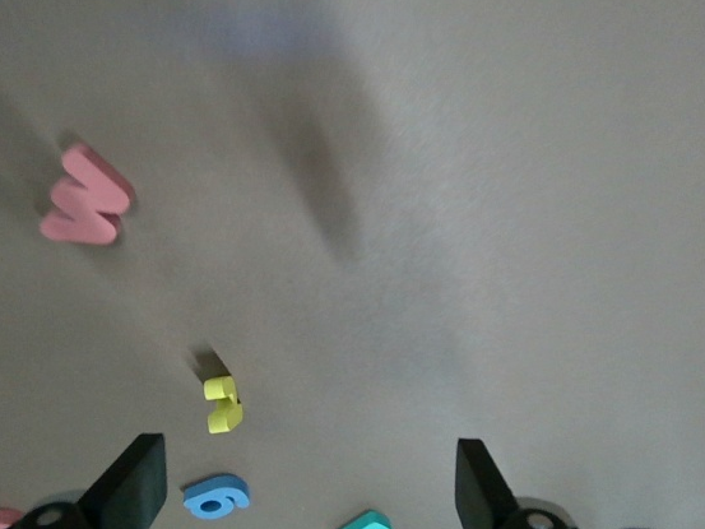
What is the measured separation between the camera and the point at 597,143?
0.635 ft

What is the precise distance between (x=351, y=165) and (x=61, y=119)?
0.099m

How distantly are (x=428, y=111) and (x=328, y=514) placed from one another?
241 mm

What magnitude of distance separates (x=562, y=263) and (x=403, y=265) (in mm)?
73

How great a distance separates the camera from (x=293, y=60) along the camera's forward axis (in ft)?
0.534

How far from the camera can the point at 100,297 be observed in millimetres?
198

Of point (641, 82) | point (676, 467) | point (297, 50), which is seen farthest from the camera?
point (676, 467)

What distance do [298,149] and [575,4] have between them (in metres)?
0.105

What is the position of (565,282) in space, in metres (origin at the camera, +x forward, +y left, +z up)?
(0.227, -0.097, -0.008)

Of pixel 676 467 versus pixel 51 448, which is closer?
pixel 51 448

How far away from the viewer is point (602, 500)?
0.331m

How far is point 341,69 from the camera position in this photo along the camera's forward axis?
6.55 inches

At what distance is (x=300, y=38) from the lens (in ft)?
0.524

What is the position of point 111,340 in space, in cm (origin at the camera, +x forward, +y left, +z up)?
(20.9, 10.4, -3.3)

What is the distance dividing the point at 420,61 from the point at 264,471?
21.8 cm

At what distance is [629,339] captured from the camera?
0.253 m

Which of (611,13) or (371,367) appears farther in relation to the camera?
(371,367)

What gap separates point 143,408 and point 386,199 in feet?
0.499

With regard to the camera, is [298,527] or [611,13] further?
[298,527]

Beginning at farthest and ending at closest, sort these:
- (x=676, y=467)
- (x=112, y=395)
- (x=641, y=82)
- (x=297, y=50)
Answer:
(x=676, y=467) → (x=112, y=395) → (x=641, y=82) → (x=297, y=50)

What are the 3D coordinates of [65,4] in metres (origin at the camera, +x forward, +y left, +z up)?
(0.146, 0.085, 0.077)

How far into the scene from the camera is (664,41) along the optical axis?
0.177 metres

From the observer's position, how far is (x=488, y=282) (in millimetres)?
221
